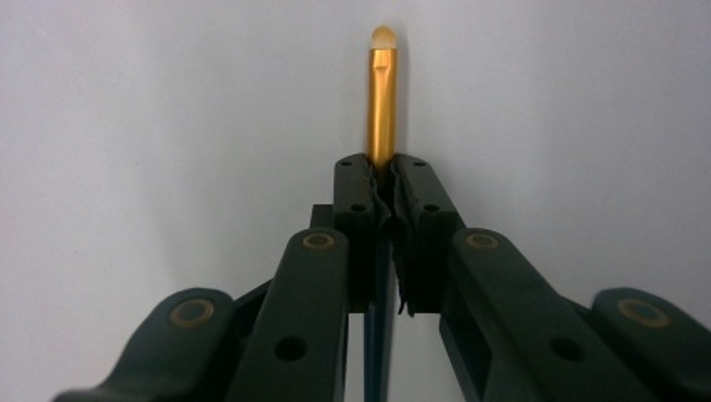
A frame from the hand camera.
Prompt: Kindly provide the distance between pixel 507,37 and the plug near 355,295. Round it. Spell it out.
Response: no plug in this image

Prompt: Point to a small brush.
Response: 383,92

